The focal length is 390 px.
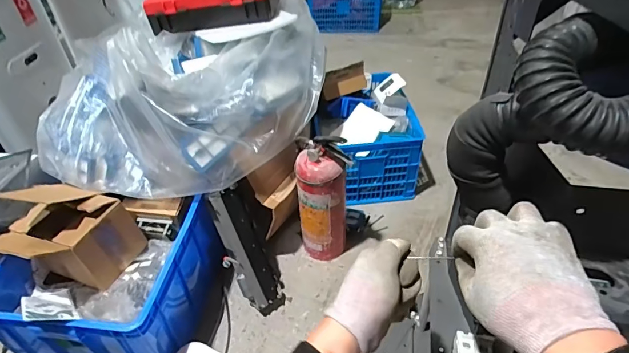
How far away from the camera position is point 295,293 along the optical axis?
3.750 feet

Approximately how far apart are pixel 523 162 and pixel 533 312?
18.0 centimetres

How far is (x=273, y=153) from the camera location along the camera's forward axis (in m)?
1.07

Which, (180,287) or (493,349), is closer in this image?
(493,349)

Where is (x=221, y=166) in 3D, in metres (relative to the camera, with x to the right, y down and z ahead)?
(-0.238, -0.027, 0.994)

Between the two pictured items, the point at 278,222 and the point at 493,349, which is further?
the point at 278,222

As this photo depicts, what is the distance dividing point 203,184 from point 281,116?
0.880ft

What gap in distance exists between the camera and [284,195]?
111.7 centimetres

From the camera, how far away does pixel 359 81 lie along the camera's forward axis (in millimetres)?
1368

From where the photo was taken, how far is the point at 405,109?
1.38 meters

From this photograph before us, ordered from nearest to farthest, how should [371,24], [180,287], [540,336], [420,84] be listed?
1. [540,336]
2. [180,287]
3. [420,84]
4. [371,24]

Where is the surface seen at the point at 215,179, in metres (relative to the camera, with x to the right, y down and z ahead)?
(-0.254, 0.008, 1.000)

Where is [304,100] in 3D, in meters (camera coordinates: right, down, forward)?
(-0.031, -0.217, 1.115)

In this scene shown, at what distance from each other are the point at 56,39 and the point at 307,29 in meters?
1.11

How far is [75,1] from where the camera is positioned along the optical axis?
1460 mm

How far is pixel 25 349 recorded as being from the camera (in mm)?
992

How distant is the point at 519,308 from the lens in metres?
0.31

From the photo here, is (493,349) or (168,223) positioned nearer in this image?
(493,349)

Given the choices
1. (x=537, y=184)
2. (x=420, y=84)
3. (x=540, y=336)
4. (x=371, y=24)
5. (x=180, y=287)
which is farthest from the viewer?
(x=371, y=24)

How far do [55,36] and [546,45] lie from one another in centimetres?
184.9

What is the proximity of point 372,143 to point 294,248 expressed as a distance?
43.3 cm

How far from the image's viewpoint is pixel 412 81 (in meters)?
2.03

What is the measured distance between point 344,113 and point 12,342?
115.9cm
